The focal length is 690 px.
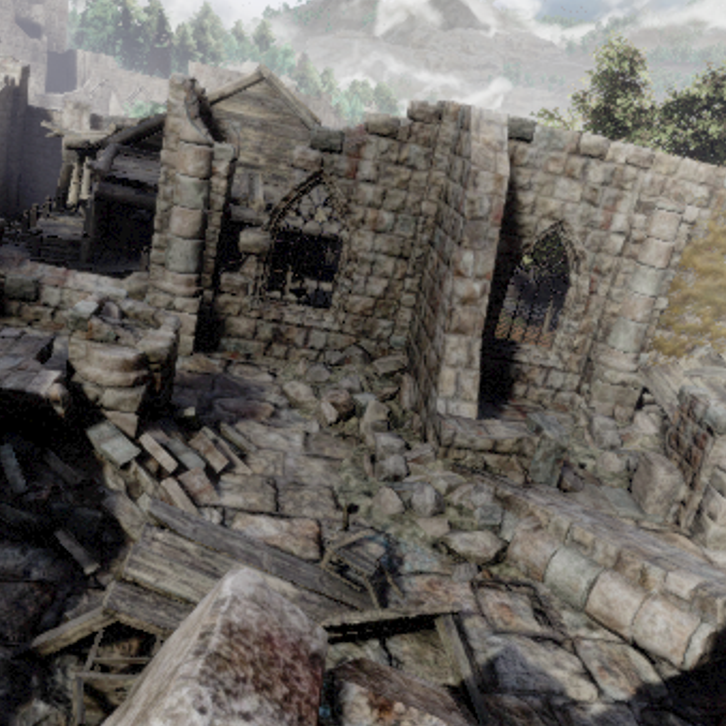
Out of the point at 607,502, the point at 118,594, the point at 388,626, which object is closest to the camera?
the point at 118,594

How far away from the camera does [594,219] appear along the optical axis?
49.1 ft

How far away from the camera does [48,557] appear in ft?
25.5

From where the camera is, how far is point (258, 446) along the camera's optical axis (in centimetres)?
1132

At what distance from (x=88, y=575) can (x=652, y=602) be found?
654 cm

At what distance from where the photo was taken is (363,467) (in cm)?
1108

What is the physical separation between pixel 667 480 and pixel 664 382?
15.9 ft

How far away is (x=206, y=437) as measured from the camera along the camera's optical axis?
33.5 ft

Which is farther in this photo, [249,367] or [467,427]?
[249,367]

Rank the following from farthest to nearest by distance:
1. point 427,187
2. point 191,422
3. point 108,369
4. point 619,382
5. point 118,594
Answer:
1. point 619,382
2. point 427,187
3. point 191,422
4. point 108,369
5. point 118,594

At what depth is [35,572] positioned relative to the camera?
7.50 meters

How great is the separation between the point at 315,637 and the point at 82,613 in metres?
6.08

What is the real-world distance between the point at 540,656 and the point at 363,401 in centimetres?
588

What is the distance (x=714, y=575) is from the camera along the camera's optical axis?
874 centimetres

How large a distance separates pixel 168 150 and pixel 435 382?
698cm

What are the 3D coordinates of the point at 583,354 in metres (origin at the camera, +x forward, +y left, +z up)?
(16.04, -5.17, 0.21)

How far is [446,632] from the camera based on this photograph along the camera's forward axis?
7436 mm

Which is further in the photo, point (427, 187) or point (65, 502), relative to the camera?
point (427, 187)

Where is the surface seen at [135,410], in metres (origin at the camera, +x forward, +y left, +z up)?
(9.42, 3.11, -0.64)

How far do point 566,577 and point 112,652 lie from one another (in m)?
5.53

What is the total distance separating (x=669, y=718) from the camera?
24.5 ft

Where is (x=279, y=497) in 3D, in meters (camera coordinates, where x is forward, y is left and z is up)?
(9.98, 1.21, -1.95)
